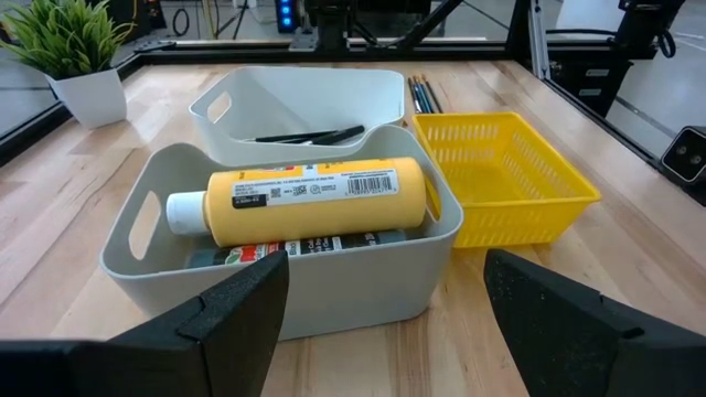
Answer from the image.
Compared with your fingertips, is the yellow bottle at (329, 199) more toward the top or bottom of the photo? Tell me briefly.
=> The yellow bottle at (329, 199) is nearer the top of the photo than the fingertips.
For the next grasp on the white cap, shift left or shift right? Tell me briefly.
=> Left!
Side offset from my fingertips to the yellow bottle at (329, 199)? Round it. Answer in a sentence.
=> My estimate is 1 in left.
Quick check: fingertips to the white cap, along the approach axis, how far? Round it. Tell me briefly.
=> 5 in ahead.
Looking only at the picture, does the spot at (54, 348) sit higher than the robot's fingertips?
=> No.
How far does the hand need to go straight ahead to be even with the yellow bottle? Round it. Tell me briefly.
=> 4 in in the pointing direction.
